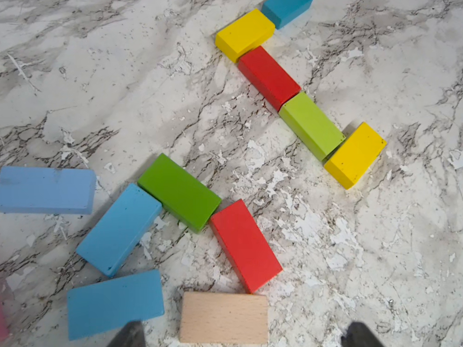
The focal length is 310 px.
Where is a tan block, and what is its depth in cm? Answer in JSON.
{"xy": [224, 316], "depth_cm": 21.3}
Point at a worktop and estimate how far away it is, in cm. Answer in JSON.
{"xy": [421, 239], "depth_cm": 28.6}
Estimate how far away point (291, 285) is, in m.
0.245
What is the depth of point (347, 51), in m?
0.364
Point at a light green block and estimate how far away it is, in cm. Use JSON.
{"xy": [310, 122], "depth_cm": 29.3}
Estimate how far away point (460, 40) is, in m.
0.417
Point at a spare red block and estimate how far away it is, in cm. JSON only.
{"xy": [245, 245], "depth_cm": 23.4}
